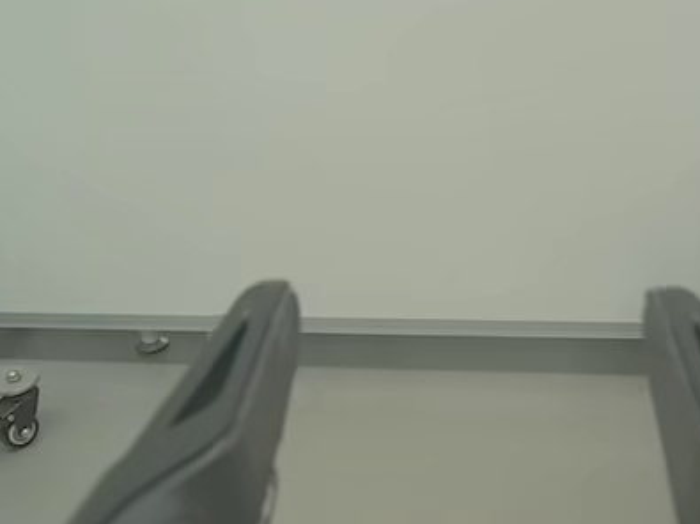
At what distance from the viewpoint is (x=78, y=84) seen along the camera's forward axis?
89.2 cm

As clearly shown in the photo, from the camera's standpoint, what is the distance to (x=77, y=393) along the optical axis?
103.2 cm

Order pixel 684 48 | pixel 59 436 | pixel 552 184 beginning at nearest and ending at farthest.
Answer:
pixel 684 48, pixel 552 184, pixel 59 436

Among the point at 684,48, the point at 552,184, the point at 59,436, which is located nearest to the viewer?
the point at 684,48

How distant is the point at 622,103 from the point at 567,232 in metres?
0.141

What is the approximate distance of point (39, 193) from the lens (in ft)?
3.160

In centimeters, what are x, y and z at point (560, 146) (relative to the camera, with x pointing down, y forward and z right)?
(-11.0, 80.9, 20.1)

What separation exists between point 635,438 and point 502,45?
399mm

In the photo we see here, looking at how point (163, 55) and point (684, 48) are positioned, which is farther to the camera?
point (163, 55)

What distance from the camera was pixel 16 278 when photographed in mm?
1028

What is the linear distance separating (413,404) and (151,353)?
348 mm

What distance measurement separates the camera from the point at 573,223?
33.19 inches

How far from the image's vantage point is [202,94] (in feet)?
2.846

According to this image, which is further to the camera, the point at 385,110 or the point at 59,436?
the point at 59,436

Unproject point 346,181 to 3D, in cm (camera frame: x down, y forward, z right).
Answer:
(-8.1, 87.6, -0.2)

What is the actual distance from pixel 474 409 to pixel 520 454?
0.277ft

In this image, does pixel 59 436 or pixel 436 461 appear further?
pixel 59 436

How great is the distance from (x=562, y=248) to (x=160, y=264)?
435 millimetres

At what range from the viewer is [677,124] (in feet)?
2.539

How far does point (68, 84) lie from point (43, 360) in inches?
14.81

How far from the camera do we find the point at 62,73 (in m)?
0.890

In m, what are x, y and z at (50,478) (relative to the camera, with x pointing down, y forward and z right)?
(0.217, 0.905, -0.296)

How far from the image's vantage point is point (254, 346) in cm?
10.0
